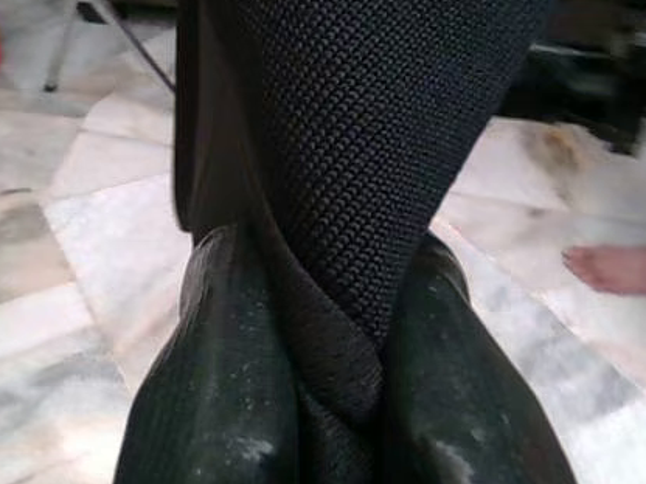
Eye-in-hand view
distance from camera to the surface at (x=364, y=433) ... 6 centimetres
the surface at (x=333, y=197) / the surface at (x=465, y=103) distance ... 2 centimetres
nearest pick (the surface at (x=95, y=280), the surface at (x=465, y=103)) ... the surface at (x=465, y=103)
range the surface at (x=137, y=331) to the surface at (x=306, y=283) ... 100 centimetres
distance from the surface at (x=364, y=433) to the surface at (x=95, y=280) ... 108 centimetres
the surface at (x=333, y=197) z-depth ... 6 centimetres
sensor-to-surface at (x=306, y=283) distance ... 6 centimetres
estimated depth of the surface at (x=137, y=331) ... 100 centimetres
